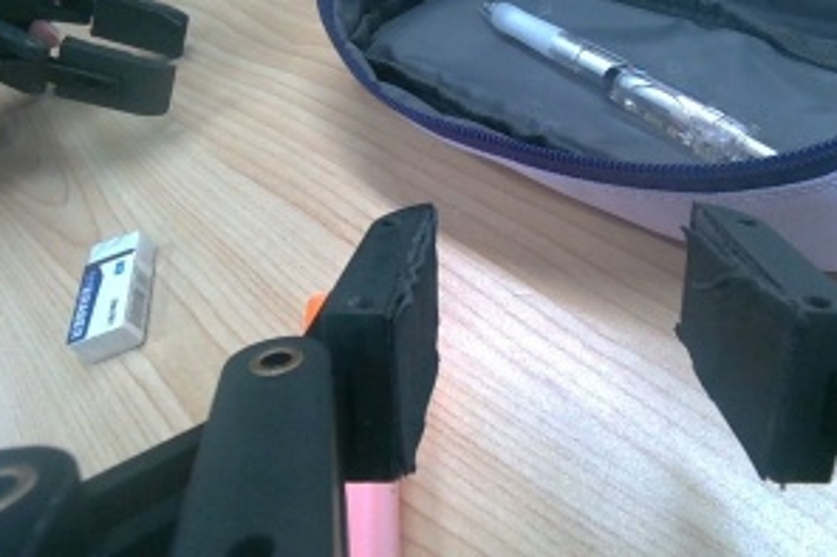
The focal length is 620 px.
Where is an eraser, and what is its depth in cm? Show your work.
Pixel: (111, 295)
Opposite edges: (81, 292), (148, 303)
Apparent span = √((148 − 81)² + (303 − 292)²) = 68 px
Real span ≈ 2.0 cm
Distance from the camera = focal length × real span ÷ apparent span = 620 × 2.0 ÷ 68 = 18.2 cm
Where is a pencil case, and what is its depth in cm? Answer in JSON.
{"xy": [818, 219], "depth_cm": 14.0}
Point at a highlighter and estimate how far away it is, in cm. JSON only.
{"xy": [371, 521], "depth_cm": 12.7}
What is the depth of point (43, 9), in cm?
28.2
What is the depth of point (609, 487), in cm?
13.5
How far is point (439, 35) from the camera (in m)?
0.253
